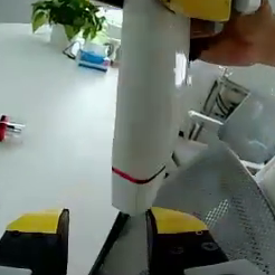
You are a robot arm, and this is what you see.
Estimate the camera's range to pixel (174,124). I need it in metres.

It's 0.123 metres away.

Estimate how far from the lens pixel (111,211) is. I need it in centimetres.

That's 33.3 centimetres.

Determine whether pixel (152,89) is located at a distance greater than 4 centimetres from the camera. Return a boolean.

True

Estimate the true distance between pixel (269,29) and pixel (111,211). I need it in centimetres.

30.3 centimetres or so.

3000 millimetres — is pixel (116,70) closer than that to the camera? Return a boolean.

True

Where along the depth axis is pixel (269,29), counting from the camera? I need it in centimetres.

It's about 18.4 centimetres away.

